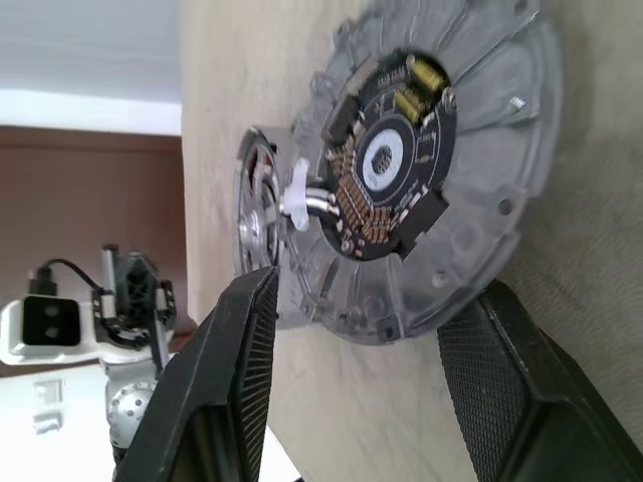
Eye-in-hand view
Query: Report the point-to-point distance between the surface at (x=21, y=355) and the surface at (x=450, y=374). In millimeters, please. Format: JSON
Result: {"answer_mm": 305}
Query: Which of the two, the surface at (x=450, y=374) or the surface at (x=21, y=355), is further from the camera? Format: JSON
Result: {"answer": "surface at (x=21, y=355)"}
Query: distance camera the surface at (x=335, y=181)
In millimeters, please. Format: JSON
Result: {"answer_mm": 124}
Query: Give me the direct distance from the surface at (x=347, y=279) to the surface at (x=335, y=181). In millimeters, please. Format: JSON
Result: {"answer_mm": 34}
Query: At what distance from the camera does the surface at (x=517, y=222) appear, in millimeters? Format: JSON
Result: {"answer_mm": 65}
